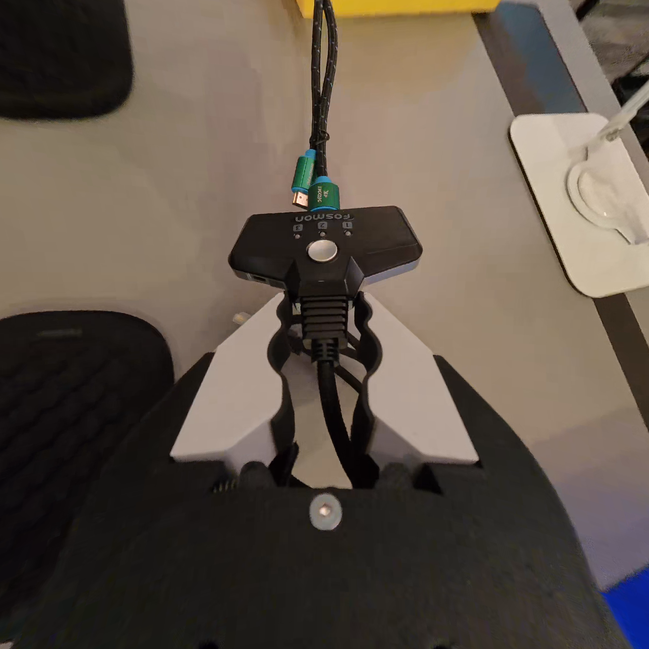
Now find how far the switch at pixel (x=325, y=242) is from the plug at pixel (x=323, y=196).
~4.5 cm
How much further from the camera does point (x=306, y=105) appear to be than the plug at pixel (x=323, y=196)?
~10.9 cm
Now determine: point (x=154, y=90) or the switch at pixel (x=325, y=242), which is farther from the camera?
Point (x=154, y=90)
